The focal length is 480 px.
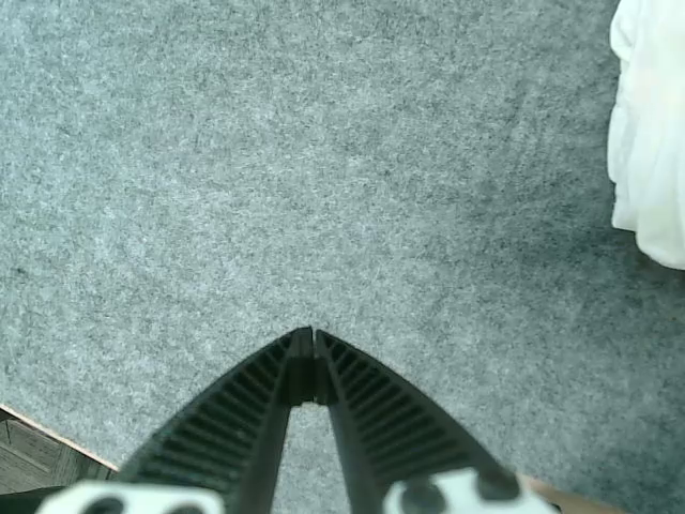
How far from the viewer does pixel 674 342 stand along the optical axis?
0.197 m

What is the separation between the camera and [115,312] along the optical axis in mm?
256

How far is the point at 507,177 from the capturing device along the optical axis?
208mm

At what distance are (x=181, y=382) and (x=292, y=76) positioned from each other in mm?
162

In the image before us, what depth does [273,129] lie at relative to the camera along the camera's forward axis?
0.756ft

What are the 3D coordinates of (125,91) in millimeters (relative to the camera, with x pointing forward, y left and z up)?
(247, 109, 85)

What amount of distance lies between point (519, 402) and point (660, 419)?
0.183 feet

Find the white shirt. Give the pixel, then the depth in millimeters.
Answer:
(648, 140), 190 millimeters

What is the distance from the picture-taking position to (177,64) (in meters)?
0.240

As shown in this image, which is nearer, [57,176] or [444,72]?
[444,72]

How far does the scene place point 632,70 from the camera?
194mm

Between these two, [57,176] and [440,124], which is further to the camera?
[57,176]

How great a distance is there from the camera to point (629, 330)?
200mm

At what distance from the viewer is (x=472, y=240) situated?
213 millimetres

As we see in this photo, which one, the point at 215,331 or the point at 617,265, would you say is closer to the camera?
the point at 617,265

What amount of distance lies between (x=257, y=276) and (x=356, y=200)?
0.202 ft

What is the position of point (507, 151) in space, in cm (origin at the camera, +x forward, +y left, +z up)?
(20.7, -7.2, 4.6)

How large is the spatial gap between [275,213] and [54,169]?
127 mm
